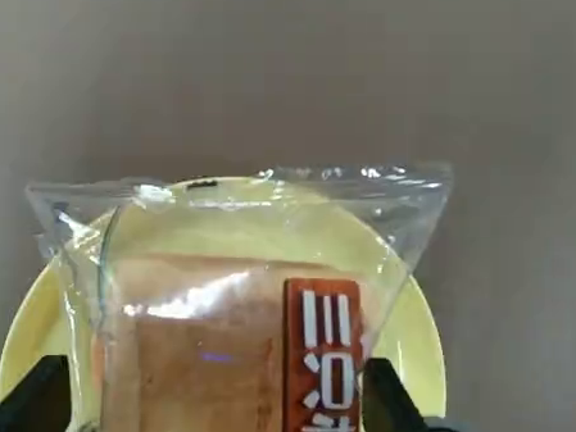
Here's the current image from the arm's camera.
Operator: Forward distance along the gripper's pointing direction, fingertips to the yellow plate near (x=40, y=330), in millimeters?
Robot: 44 millimeters ahead.
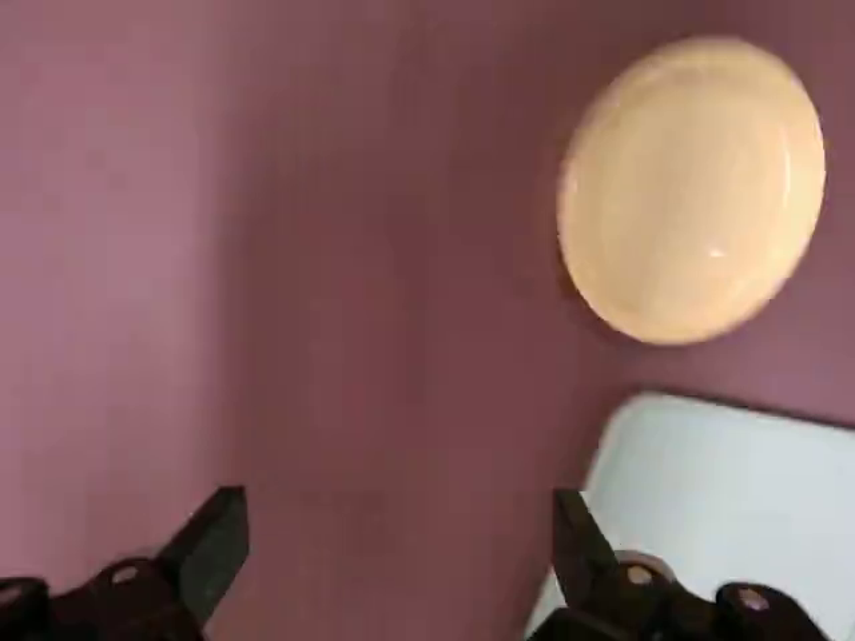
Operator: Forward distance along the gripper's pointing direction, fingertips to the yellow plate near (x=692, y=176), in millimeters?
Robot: 214 millimeters ahead.
